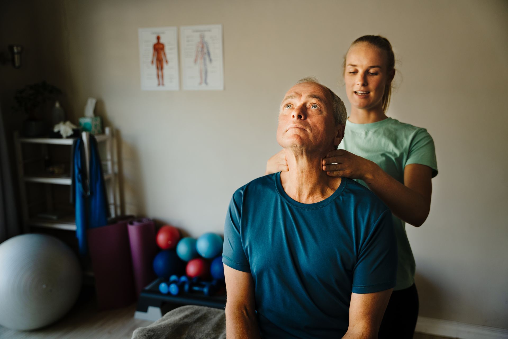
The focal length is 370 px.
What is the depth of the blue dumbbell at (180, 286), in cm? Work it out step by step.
Endpoints: (169, 284), (189, 284)
Physical size ≈ 15.9 cm
Size in the image = 189 − 169 = 20 px
Distance from the camera = focal length × physical size ÷ size in the image = 370 × 15.9 ÷ 20 = 294.1 cm
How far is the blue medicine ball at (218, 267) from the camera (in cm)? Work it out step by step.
Endpoints: (218, 255), (221, 280)
Physical size ≈ 19.7 cm
Size in the image = √((221 − 218)² + (280 − 255)²) = 25 px
Distance from the camera = focal length × physical size ÷ size in the image = 370 × 19.7 ÷ 25 = 291.6 cm
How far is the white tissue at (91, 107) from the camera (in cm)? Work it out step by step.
Endpoints: (91, 97), (89, 117)
Physical size ≈ 17.7 cm
Size in the image = √((91 − 89)² + (117 − 97)²) = 20 px
Distance from the camera = focal length × physical size ÷ size in the image = 370 × 17.7 ÷ 20 = 327.4 cm
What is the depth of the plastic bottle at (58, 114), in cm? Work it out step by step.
Endpoints: (56, 100), (57, 123)
Physical size ≈ 20.2 cm
Size in the image = √((57 − 56)² + (123 − 100)²) = 23 px
Distance from the camera = focal length × physical size ÷ size in the image = 370 × 20.2 ÷ 23 = 325.0 cm
